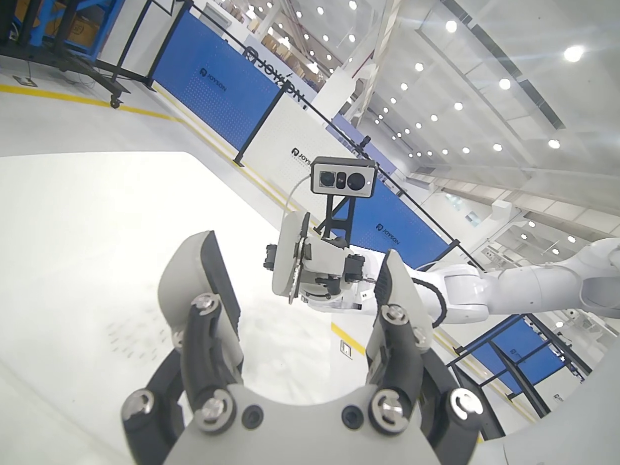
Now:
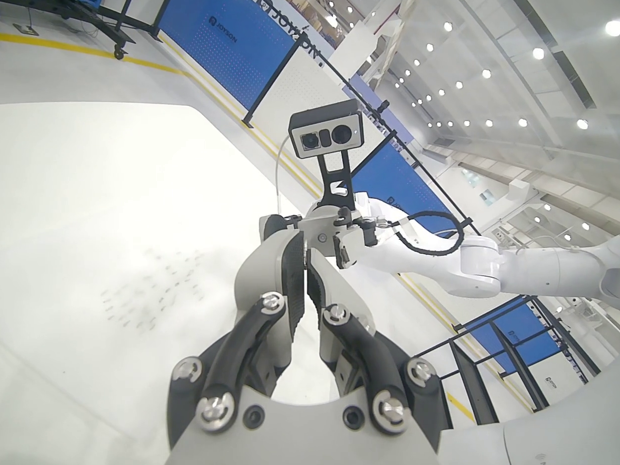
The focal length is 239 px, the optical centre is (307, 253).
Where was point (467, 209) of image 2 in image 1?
[454, 231]
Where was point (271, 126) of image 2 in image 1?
[261, 164]
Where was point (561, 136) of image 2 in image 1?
[535, 156]
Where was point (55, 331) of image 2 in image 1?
[64, 363]
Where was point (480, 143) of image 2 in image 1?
[459, 169]
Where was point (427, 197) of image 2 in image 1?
[414, 222]
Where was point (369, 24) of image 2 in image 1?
[347, 69]
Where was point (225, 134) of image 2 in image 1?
[217, 173]
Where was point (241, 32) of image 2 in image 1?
[231, 81]
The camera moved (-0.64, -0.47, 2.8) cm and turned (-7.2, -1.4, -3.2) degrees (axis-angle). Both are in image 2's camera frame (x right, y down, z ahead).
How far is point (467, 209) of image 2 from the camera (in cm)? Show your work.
Same point in image 1: (454, 231)
Lens distortion: small
Without the rotation = (454, 231) rotated by (7.2, 1.4, 3.2) degrees = (467, 208)
Disparity in y = 208 − 209 = -1 px, too small to triangulate
Estimated depth ≈ 545.0 cm
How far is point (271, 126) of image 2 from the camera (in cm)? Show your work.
Same point in image 1: (261, 164)
Lens distortion: small
Without the rotation = (261, 164) rotated by (7.2, 1.4, 3.2) degrees = (271, 126)
Disparity in x = 271 − 271 = 0 px, too small to triangulate
Estimated depth ≈ 309.8 cm
